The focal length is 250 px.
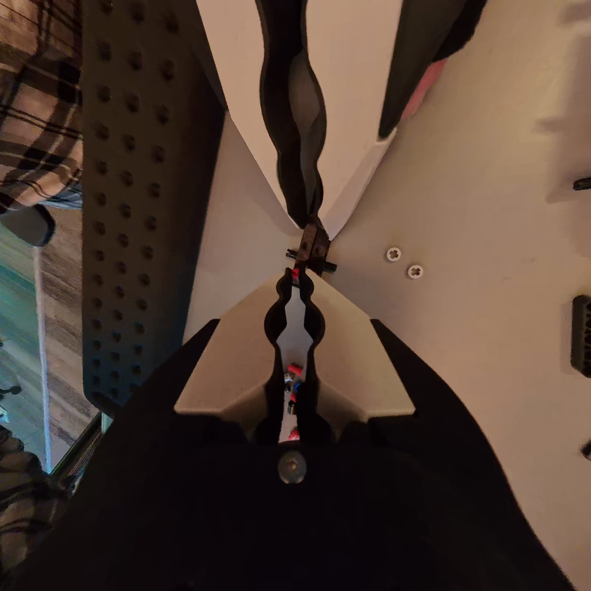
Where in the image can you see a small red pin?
(295, 272)

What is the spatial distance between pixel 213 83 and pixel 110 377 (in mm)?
252

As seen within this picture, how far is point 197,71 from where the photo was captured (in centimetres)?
13.6

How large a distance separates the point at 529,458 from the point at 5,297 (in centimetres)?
275.7

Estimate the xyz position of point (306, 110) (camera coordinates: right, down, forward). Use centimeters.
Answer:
(0.6, -10.2, 13.7)

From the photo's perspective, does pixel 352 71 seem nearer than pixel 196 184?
Yes

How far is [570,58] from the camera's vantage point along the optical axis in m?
0.10

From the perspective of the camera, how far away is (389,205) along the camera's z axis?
136mm

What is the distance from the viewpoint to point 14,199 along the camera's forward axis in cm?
23.5

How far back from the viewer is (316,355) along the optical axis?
79 millimetres

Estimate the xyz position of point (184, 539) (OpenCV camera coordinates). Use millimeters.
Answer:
(-18, 40, 40)

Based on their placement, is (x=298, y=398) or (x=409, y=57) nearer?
(x=409, y=57)

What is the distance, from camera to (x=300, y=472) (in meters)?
0.05

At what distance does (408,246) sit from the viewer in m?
0.14

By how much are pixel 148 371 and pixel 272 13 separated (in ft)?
0.77

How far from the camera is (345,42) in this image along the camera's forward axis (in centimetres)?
6.5

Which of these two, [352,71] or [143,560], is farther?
[352,71]

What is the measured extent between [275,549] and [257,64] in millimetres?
125

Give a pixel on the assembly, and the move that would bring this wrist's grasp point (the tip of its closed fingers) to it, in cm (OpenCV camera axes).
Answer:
[311,246], offset (0.9, -1.4, -0.5)
